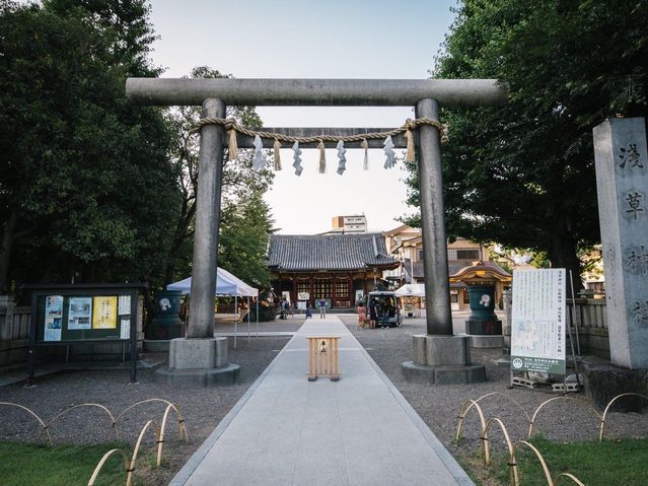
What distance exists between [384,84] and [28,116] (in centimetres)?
756

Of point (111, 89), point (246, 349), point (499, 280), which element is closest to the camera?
point (111, 89)

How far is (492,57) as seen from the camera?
9324mm

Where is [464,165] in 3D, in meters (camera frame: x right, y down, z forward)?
(4.26, -2.33, 13.10)

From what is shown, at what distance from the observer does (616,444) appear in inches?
186

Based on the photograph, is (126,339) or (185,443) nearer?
(185,443)

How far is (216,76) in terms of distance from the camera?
15.7m

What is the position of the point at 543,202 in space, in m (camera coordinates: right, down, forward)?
(6.06, -1.12, 11.99)

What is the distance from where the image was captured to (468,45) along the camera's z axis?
13.2 m

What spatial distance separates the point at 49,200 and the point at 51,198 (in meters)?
0.06

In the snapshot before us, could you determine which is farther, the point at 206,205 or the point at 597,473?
the point at 206,205

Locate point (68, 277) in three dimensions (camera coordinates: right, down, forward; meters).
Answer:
(-7.92, 1.07, 13.47)

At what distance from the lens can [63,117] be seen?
33.7 feet

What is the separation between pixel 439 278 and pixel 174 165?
9997mm

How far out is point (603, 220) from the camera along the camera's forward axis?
23.1 ft

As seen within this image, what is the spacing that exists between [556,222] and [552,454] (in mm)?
10086

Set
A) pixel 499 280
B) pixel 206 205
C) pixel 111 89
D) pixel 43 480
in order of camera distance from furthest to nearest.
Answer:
pixel 499 280 > pixel 111 89 > pixel 206 205 > pixel 43 480

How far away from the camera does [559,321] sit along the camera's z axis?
24.6 ft

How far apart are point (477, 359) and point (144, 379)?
8.16 m

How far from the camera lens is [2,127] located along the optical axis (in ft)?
29.4

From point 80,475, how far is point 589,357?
9.20 metres

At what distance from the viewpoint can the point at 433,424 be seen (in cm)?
568

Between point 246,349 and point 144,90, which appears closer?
point 144,90
